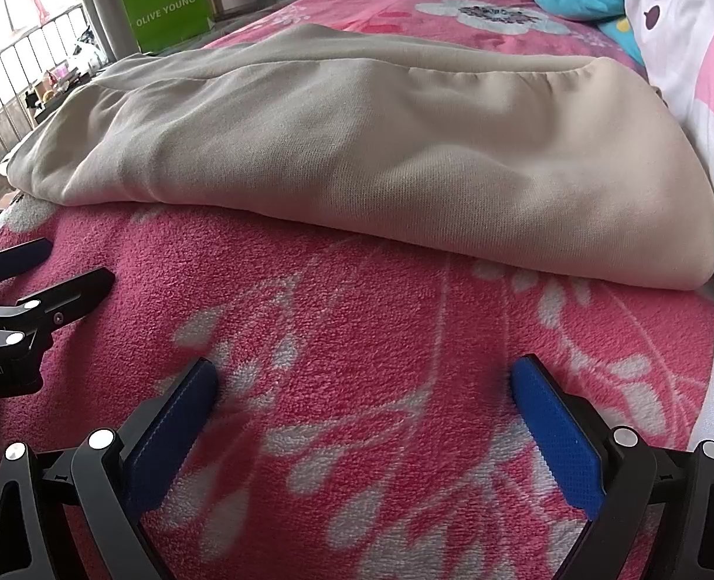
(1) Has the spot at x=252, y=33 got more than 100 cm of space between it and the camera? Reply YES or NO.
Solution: NO
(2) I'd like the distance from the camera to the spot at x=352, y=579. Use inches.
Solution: ~3.2 in
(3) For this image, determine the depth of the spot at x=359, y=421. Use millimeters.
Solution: ~110 mm
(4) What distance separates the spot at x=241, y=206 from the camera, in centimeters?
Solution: ~14.7 cm
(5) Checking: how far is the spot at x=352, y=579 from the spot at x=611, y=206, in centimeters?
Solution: ~15.4 cm
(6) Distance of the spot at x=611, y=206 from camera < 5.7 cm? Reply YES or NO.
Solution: NO
